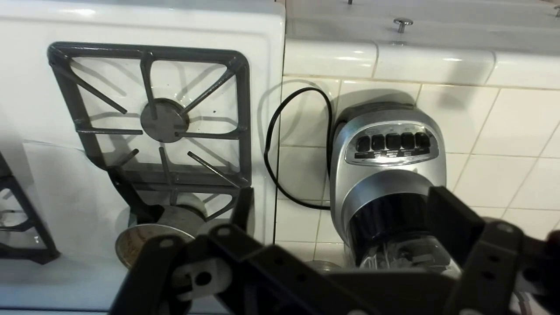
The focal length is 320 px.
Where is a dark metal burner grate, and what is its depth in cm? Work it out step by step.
Pixel: (164, 116)
Edges: (75, 127), (250, 135)
Apparent size = sqrt((250 - 75)^2 + (135 - 127)^2) = 175 px
True size ≈ 26.9 cm
Depth = focal length * true size / apparent size = 320 * 26.9 / 175 = 49.2 cm
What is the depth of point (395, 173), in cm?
39.8
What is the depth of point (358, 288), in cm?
8.8
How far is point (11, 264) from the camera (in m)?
0.692
